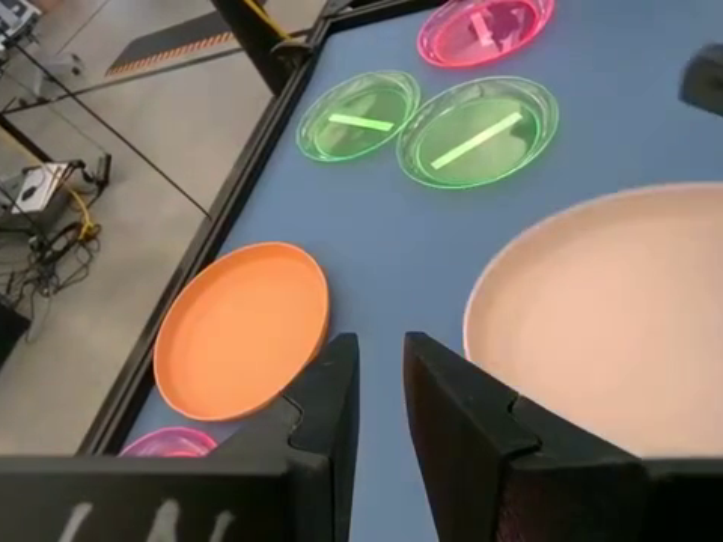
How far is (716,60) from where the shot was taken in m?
0.180

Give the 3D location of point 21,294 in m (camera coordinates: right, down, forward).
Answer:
(-1.674, 0.114, 2.287)

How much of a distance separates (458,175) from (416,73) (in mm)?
202

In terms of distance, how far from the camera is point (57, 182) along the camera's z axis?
8.224 ft

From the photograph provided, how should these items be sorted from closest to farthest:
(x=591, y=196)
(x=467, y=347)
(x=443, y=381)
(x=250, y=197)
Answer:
(x=443, y=381) → (x=467, y=347) → (x=591, y=196) → (x=250, y=197)

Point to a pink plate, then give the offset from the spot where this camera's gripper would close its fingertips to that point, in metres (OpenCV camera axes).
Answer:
[484, 30], offset (0.144, -0.311, 0.489)

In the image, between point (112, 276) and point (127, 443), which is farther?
point (112, 276)

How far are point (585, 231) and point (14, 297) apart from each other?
2.672m

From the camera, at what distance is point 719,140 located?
39.2 centimetres

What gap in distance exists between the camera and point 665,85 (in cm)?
44.5

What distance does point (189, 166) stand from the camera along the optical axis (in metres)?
2.375

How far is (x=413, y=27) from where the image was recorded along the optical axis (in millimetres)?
673

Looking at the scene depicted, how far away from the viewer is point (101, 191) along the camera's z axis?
2602 millimetres

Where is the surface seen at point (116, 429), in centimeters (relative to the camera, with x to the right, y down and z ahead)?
(-22.8, 14.8, 43.8)

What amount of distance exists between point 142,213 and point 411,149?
2117mm

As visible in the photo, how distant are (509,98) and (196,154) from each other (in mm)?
2183

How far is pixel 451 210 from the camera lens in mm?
455

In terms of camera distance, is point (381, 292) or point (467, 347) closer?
point (467, 347)
